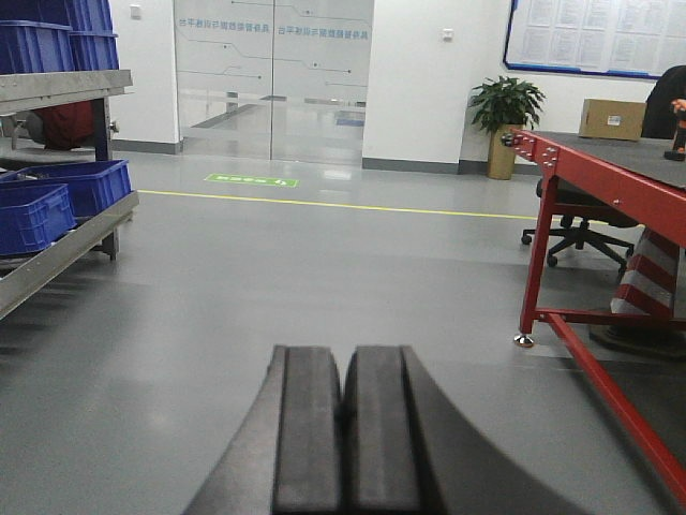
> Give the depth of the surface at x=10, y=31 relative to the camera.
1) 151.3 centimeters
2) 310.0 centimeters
1
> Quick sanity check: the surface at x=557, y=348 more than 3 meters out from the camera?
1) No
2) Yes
1
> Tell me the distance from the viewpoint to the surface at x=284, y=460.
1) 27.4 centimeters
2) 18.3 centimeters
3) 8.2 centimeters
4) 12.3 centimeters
3
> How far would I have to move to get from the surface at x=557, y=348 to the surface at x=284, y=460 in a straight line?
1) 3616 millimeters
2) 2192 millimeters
2
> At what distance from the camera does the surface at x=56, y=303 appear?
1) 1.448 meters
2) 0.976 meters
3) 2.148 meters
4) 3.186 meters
3
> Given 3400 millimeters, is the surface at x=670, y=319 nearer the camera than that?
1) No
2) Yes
2
